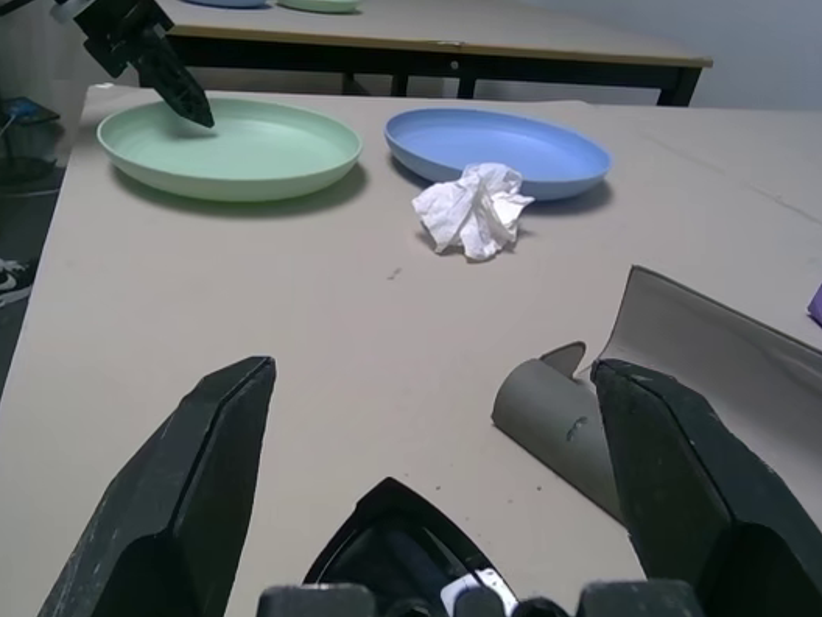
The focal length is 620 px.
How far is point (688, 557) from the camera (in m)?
0.084
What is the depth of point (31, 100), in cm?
221.8
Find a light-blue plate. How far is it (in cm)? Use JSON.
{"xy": [435, 141], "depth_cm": 54.9}
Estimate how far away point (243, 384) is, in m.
0.106
